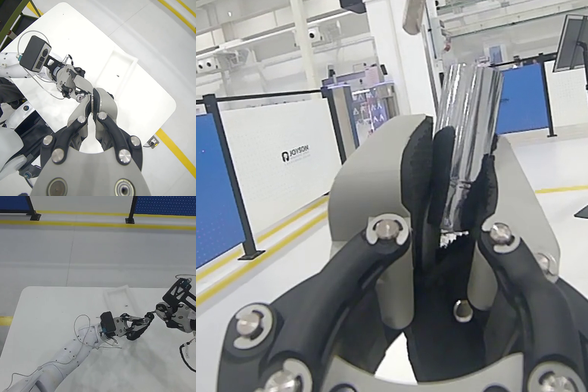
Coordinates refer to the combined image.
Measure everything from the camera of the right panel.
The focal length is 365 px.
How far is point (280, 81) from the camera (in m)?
5.661
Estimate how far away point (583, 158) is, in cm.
365.2
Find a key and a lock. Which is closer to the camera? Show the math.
Key: at (415, 3), depth: about 13.7 cm
Lock: at (467, 147), depth: about 11.2 cm
Comparison: 11.2 < 13.7
Closer to the camera: lock
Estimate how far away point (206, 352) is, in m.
1.573
